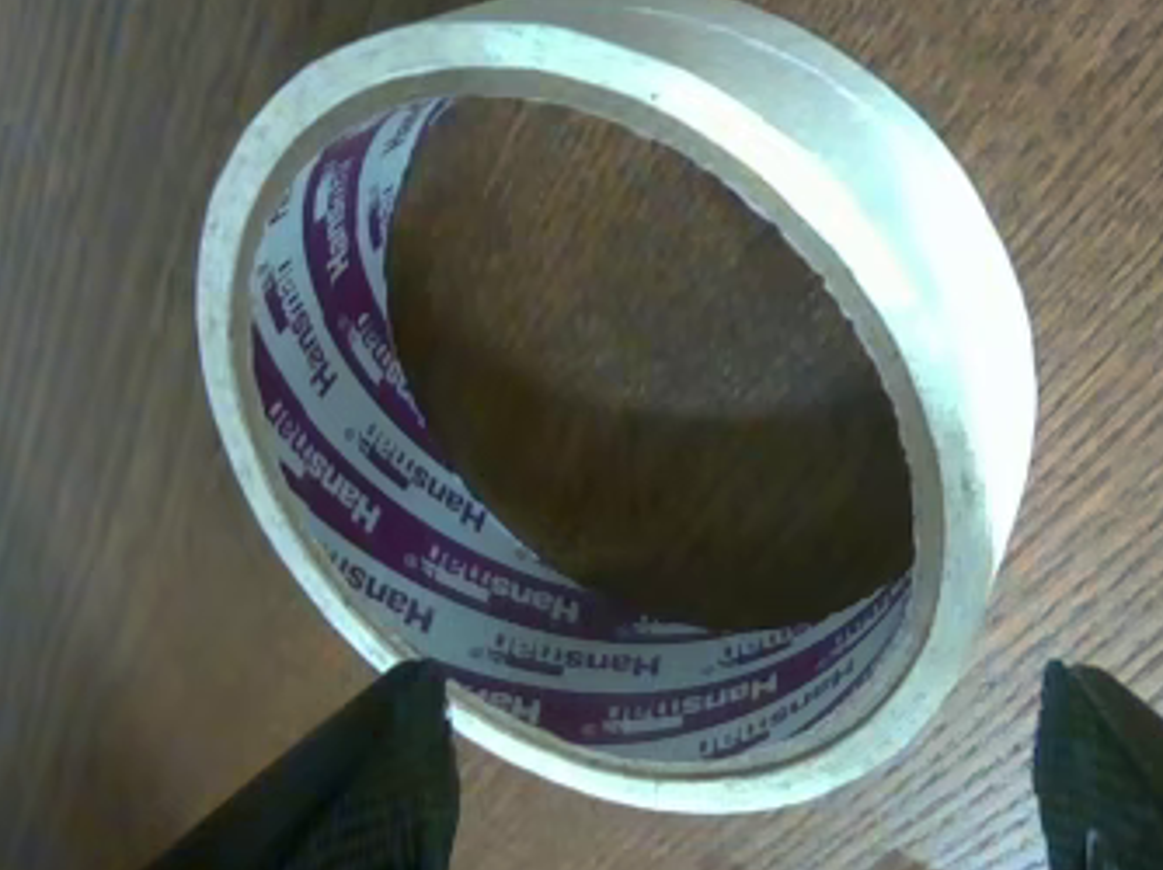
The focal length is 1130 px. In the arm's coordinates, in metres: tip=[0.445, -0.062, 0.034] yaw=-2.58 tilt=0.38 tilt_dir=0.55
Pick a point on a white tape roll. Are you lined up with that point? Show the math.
White tape roll: pixel (673, 718)
Spot straight below the gripper: (884, 473)
Offset right in the picture ≈ -0.019 m
Offset up in the picture ≈ -0.028 m
Picture right, in the arm's axes = (cos(yaw), sin(yaw)) = (cos(-2.58), sin(-2.58)) = (-0.846, -0.533)
Picture up, in the arm's axes = (-sin(yaw), cos(yaw)) = (0.533, -0.846)
Move = offset right × picture right + offset up × picture up = -0.019 × (-0.846, -0.533) + (-0.028) × (0.533, -0.846) = (0.001, 0.034) m
Goal = tip + move = (0.445, -0.062) + (0.001, 0.034) = (0.446, -0.028) m
Distance to move = √(0.001² + 0.034²) = 0.034 m
Lined up (within 0.02 m)? 0.034 ≥ 0.02, so no
